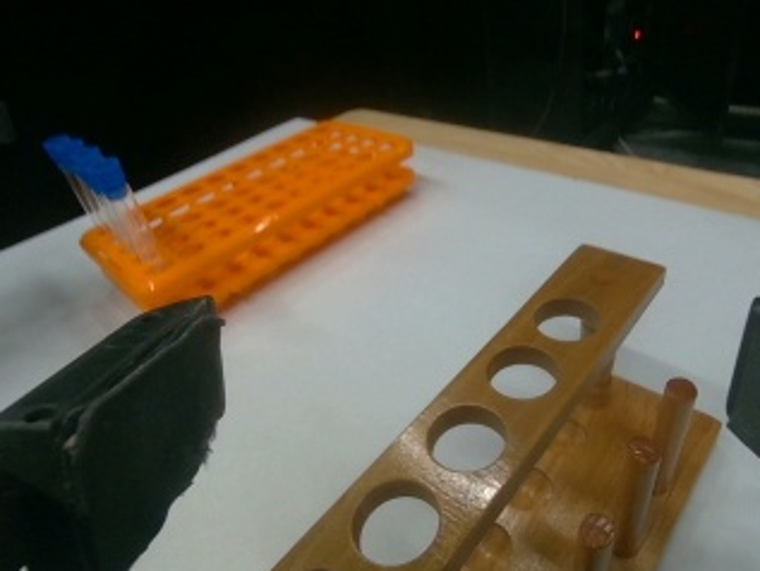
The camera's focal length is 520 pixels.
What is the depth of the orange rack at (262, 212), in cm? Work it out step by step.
Real span ≈ 24.0 cm
Edge pixels: (118, 287), (412, 145)
Apparent span = √((412 - 118)² + (287 - 145)²) = 326 px
Distance = focal length · real span / apparent span = 520 · 24.0 / 326 = 38.3 cm
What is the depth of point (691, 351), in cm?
27.2
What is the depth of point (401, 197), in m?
0.456
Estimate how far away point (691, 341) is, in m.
0.277
